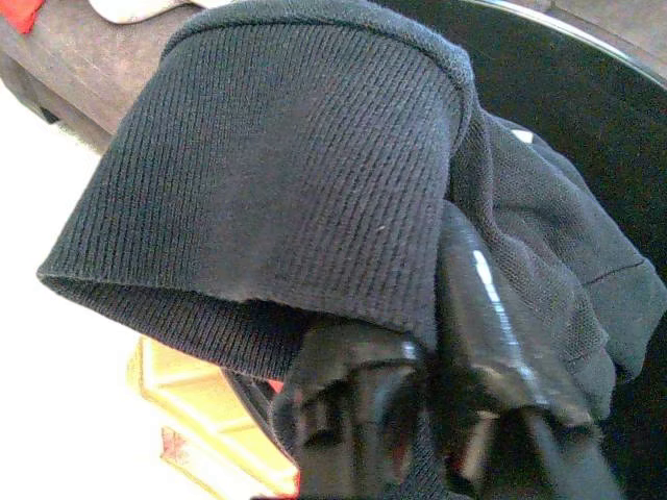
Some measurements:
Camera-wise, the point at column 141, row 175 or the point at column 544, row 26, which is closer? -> The point at column 141, row 175 is nearer.
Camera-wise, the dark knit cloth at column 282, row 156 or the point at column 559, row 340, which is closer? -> The dark knit cloth at column 282, row 156 is nearer.
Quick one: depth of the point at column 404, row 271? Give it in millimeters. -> Close to 58mm.
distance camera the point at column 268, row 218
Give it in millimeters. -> Maybe 66mm.
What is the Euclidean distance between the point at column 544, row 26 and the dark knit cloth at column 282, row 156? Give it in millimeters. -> I'd say 278mm.
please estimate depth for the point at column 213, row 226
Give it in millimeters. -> 72mm.
